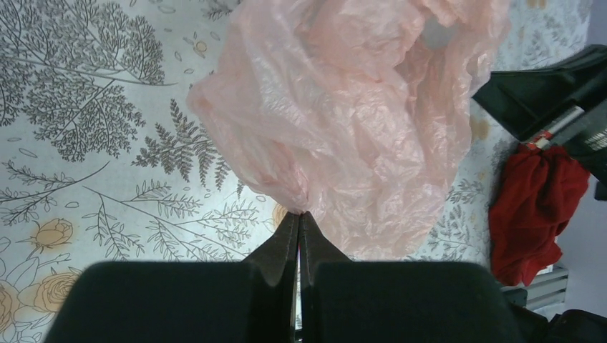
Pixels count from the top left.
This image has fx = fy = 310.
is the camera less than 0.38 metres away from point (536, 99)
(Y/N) Y
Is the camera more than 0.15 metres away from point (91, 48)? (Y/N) Y
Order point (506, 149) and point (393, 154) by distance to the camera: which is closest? point (393, 154)
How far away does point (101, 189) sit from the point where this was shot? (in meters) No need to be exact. 0.20
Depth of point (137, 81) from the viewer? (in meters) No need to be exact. 0.21
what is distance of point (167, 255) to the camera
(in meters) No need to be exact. 0.23
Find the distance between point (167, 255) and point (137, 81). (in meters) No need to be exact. 0.13
